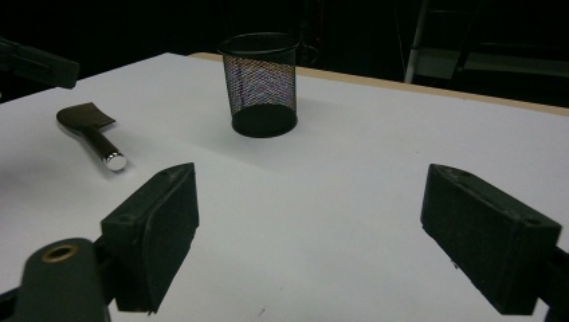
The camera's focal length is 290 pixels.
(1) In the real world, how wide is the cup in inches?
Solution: 2.9
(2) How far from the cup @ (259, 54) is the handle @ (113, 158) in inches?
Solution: 6.9
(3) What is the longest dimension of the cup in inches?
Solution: 4.8
